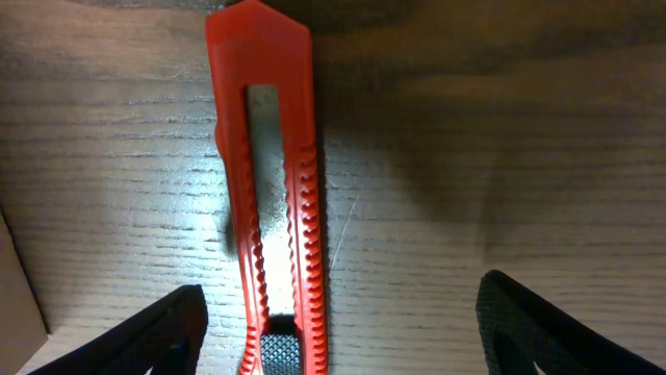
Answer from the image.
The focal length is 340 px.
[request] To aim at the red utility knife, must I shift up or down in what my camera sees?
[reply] Up
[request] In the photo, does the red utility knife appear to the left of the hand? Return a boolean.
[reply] True
